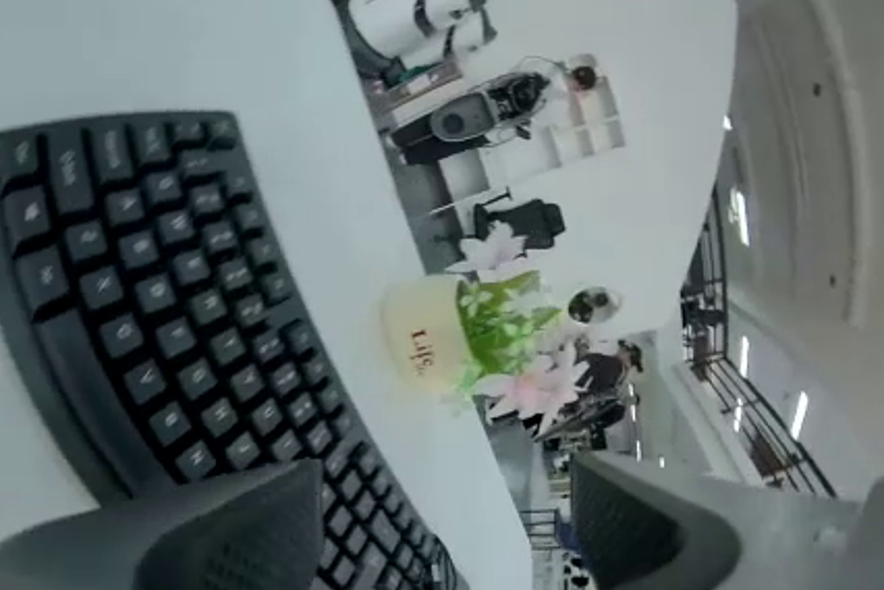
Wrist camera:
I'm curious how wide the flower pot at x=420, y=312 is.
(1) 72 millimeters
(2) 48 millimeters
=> 1
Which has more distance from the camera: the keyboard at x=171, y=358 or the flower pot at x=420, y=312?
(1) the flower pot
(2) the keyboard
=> 1
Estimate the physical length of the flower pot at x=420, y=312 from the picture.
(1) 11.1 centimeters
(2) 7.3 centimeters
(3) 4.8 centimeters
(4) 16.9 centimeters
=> 1
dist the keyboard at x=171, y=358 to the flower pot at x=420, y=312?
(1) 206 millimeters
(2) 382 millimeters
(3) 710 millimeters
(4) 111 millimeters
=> 1
